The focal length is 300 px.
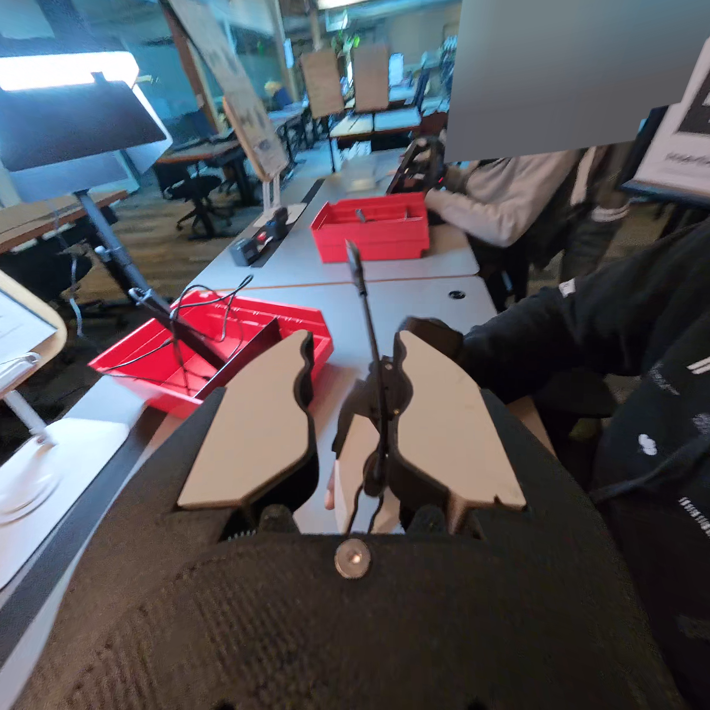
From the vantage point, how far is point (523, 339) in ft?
1.270

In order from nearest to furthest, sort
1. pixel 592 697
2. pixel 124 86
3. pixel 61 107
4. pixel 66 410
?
pixel 592 697 → pixel 61 107 → pixel 124 86 → pixel 66 410

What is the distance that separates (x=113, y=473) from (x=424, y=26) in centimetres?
661.7

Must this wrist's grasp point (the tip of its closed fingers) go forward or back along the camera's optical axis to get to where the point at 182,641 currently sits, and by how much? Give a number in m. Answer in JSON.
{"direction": "back", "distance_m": 0.103}

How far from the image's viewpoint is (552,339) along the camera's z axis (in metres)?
0.384

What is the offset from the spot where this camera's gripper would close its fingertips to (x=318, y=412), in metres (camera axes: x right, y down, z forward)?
(-0.055, 0.097, 0.309)

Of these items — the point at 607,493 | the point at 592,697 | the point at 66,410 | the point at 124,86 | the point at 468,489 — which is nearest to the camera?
the point at 592,697

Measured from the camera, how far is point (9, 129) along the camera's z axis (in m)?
0.321

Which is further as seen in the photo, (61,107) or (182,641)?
(61,107)

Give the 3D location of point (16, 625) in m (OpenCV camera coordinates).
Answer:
(-0.341, 0.273, 0.300)

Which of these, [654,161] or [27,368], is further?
[654,161]

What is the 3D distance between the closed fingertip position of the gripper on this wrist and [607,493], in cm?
32.6

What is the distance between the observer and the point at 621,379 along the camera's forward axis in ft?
4.015

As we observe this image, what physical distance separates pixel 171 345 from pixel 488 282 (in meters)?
0.989

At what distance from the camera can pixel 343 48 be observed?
4.823 meters

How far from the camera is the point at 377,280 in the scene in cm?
72.3

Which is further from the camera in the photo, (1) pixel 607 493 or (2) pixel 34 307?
(2) pixel 34 307

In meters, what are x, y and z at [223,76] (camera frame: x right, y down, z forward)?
(-0.384, -0.811, 0.867)

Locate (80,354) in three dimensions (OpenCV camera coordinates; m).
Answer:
(-1.725, -0.006, 1.871)

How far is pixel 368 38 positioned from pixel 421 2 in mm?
853

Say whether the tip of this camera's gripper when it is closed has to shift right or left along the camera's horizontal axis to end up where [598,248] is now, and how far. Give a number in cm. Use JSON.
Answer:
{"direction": "right", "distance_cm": 70.4}

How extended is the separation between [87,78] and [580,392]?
2.621ft

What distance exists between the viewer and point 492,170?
88.2 cm

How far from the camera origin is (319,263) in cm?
82.3

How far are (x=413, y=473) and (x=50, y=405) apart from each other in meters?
2.215

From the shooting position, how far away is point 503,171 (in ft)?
2.797

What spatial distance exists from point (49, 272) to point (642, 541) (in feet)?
8.195
